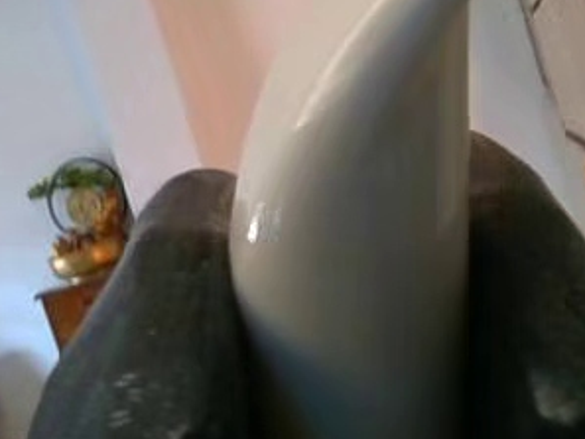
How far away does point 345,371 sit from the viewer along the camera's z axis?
0.218 feet

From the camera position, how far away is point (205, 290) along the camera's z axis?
6.7 cm

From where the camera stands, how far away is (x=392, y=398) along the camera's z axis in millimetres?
68

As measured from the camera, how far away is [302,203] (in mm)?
61

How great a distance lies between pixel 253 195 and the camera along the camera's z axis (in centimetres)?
6.4

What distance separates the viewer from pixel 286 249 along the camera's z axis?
0.206ft

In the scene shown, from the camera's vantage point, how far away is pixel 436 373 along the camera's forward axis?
6.8 centimetres
